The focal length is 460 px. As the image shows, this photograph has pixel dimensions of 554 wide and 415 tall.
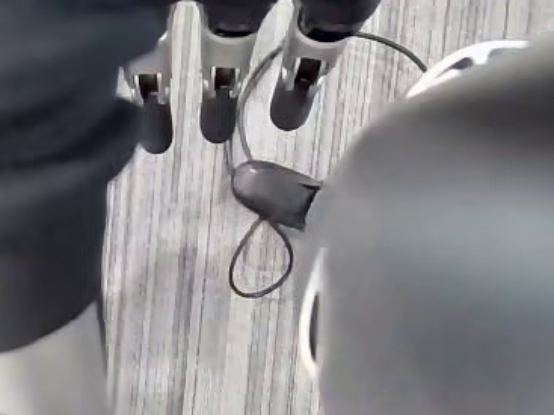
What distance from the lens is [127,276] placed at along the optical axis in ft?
2.123

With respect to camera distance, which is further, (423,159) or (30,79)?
(423,159)

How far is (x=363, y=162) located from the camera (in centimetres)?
11.5

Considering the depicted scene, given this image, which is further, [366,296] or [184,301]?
[184,301]

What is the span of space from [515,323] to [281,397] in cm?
61.6

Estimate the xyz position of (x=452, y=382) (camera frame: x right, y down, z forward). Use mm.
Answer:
(25, 26, 73)

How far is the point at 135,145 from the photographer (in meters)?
0.058

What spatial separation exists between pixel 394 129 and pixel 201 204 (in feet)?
1.809

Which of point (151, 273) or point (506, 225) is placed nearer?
point (506, 225)

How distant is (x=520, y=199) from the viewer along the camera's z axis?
0.066 metres

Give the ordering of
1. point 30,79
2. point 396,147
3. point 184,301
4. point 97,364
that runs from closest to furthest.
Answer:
point 30,79, point 97,364, point 396,147, point 184,301

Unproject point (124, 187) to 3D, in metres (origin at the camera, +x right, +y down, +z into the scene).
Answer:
(-0.222, -0.028, 0.644)

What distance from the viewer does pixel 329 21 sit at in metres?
0.100

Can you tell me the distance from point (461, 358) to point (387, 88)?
576mm

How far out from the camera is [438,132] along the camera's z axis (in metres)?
0.081

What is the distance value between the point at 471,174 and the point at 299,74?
8.8 centimetres

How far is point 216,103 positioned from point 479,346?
0.415ft

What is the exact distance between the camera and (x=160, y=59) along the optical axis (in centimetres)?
13.2

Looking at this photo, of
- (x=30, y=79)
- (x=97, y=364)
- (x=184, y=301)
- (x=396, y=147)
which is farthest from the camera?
(x=184, y=301)

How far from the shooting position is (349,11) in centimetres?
9.0

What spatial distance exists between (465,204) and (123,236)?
0.629m

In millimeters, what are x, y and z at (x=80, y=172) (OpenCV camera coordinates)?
(-22, -4, 50)

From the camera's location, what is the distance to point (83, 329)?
0.060 metres
